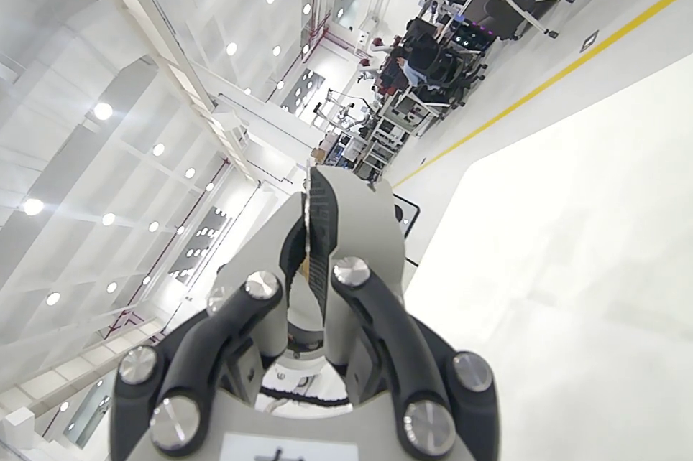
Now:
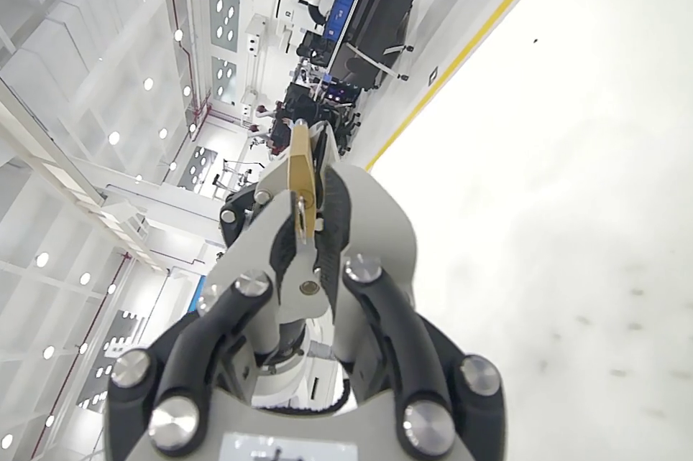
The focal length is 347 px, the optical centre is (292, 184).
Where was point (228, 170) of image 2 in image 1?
[331, 100]
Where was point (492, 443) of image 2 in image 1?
on the gripper
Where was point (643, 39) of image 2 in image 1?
out of view
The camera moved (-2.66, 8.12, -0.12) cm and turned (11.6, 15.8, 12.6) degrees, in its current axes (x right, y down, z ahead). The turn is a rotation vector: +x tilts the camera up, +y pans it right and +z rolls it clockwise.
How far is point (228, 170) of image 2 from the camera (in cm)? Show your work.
Same point in image 1: (331, 100)
Lens distortion: small
Without the rotation = (331, 100) rotated by (-11.6, -15.8, -12.6) degrees = (224, 175)
Shift in y = 175 − 170 = 5 px, too small to triangulate
Estimated depth ≈ 667.5 cm
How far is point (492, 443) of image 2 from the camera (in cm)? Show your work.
Same point in image 1: it moves with the camera, so can't triangulate
Estimated depth ≈ 6.4 cm
